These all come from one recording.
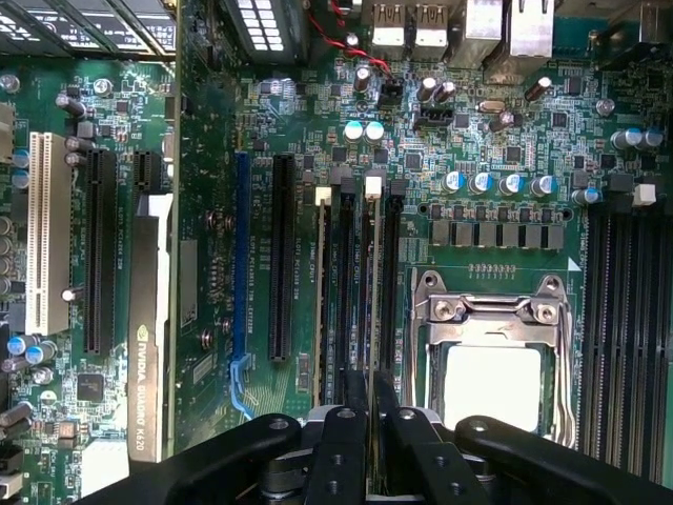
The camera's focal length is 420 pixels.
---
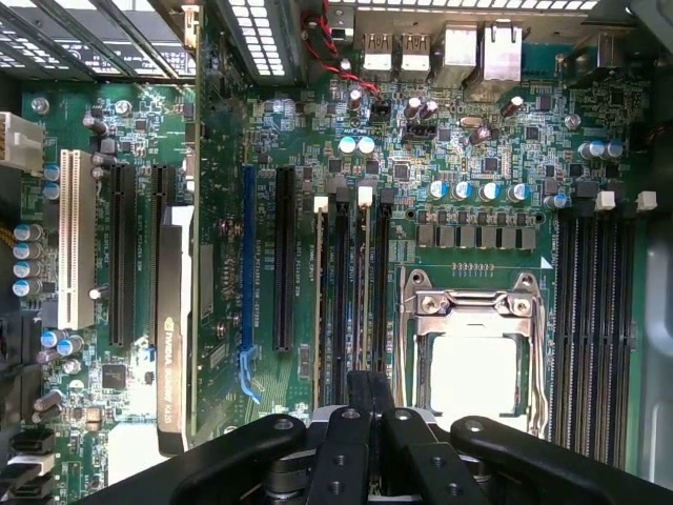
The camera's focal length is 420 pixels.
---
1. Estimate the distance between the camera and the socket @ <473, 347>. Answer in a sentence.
In this image, the depth of the socket @ <473, 347> is roughly 8.1 inches.
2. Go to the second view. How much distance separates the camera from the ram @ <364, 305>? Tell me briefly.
The depth of the ram @ <364, 305> is 8.2 inches.
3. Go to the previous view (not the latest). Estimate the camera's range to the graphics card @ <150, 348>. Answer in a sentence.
The graphics card @ <150, 348> appears at a camera distance of 4.7 inches.
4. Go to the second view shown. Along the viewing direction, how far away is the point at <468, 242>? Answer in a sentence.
The distance from the camera to the point at <468, 242> is 8.1 inches.
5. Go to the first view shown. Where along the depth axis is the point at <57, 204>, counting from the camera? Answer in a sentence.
The point at <57, 204> appears at a camera distance of 6.9 inches.
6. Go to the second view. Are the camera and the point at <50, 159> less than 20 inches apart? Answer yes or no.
yes
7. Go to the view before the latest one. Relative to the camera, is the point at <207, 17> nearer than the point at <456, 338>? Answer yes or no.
yes
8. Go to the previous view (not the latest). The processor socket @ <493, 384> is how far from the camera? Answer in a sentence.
The distance from the camera to the processor socket @ <493, 384> is 7.2 inches.
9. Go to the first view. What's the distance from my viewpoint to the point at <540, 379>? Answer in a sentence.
The camera is separated from the point at <540, 379> by 7.4 inches.
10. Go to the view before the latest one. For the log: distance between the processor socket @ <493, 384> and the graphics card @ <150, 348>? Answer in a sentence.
From the processor socket @ <493, 384> to the graphics card @ <150, 348> it is 5.6 inches.
